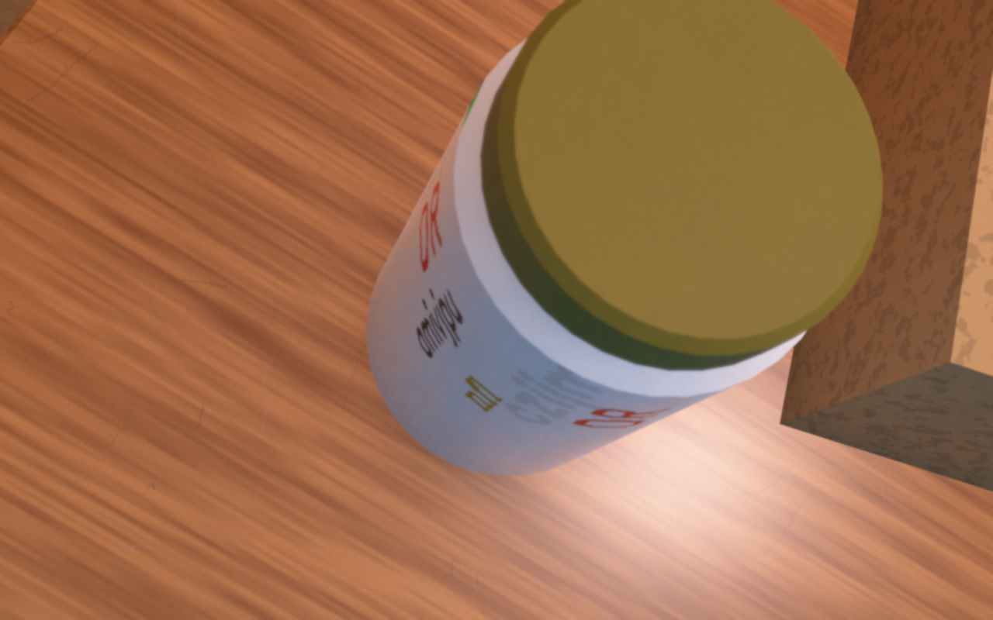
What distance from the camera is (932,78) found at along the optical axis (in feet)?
0.959

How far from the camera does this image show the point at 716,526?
1.001 ft

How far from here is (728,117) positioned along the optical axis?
0.187 metres

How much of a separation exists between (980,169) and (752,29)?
0.091m

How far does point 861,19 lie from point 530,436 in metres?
0.177

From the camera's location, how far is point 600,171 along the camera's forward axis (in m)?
0.180

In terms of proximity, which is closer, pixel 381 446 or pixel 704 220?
pixel 704 220

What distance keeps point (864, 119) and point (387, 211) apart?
0.140m

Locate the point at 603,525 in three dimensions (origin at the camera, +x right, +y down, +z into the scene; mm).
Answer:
(26, 51, 298)

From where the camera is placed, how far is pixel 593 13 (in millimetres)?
186

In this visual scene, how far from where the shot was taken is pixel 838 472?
0.316 meters

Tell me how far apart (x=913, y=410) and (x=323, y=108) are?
6.13 inches

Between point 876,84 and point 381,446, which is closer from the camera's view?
point 381,446

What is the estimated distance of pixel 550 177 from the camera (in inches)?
7.00

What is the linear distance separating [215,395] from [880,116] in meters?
0.176

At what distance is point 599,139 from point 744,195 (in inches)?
0.92

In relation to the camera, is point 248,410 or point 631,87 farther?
point 248,410

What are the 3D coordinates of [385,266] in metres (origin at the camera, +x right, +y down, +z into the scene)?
(-0.024, -0.009, 0.274)

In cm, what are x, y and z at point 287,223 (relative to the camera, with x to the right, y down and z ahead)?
(-5.0, -2.1, 29.9)

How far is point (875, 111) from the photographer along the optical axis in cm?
31.8

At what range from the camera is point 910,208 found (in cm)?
28.2

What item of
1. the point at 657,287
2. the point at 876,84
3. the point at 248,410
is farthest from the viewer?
the point at 876,84

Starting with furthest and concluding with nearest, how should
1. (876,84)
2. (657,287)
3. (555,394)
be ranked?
1. (876,84)
2. (555,394)
3. (657,287)
